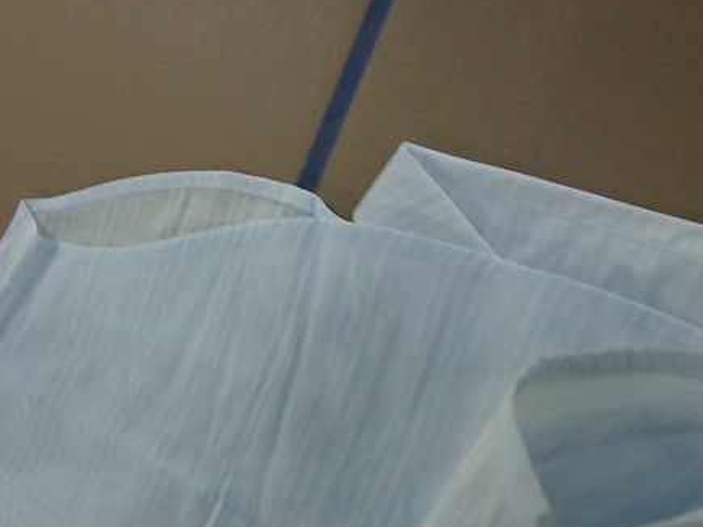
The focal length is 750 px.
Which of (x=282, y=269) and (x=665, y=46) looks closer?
(x=665, y=46)

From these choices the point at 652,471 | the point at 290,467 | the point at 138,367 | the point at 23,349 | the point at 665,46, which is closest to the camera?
the point at 652,471

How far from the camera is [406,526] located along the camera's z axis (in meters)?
0.305

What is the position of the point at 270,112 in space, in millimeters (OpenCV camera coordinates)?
(-36, -68, 335)

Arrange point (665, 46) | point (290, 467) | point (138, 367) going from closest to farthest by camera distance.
point (665, 46)
point (290, 467)
point (138, 367)

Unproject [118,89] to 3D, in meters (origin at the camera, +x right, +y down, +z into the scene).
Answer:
(-0.115, -0.086, 0.364)

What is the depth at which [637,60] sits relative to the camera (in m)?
0.291

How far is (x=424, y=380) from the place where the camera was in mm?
306

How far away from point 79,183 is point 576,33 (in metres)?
0.238

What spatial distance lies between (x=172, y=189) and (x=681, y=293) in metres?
0.219

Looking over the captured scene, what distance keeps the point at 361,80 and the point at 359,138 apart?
0.025 metres

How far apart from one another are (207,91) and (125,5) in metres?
0.067

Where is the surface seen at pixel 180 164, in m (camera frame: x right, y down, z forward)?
(-0.081, -0.047, 0.349)

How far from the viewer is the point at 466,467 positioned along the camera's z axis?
272mm

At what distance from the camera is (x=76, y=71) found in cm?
37.3

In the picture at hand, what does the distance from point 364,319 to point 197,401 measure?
87 millimetres

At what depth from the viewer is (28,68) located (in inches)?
15.07

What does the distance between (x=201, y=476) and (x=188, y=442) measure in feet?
0.054

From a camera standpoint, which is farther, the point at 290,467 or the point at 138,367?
the point at 138,367

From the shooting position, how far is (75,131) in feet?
1.216

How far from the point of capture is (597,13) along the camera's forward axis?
0.296 metres

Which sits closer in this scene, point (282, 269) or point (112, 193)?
point (282, 269)

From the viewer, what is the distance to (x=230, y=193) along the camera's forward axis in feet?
1.102
